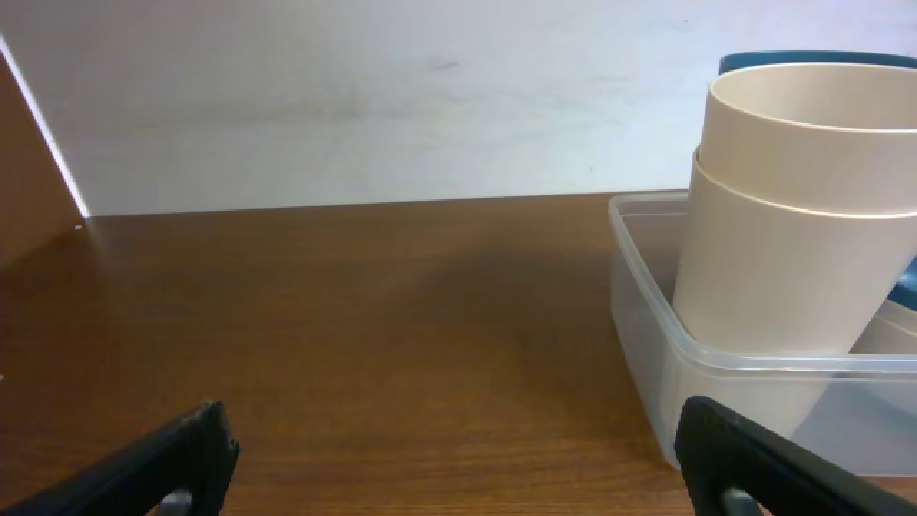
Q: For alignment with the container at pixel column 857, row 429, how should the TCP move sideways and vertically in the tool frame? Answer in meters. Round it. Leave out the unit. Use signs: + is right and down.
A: [+0.20, +0.10]
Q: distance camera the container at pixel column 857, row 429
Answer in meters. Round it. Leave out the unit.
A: 0.23
